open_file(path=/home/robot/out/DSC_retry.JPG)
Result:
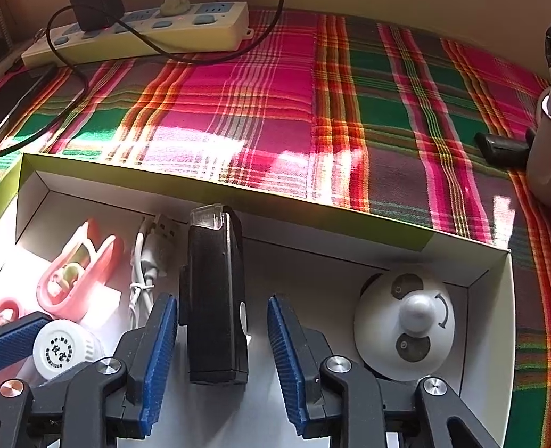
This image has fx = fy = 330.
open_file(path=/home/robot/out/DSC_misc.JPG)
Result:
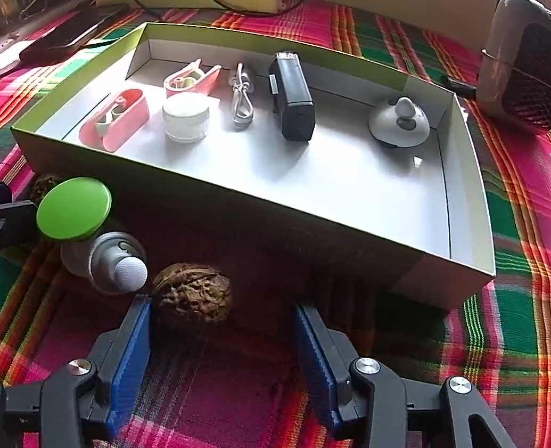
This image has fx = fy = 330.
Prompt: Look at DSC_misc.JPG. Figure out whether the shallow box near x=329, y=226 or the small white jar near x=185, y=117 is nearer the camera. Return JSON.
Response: {"value": "shallow box"}

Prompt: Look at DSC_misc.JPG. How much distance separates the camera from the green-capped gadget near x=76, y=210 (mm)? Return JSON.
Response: {"value_mm": 109}

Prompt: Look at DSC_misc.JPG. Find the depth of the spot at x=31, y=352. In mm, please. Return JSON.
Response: {"value_mm": 100}

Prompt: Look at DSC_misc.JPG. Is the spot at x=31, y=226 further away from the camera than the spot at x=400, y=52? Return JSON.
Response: {"value": false}

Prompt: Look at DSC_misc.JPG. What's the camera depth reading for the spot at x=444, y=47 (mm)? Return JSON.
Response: {"value_mm": 373}

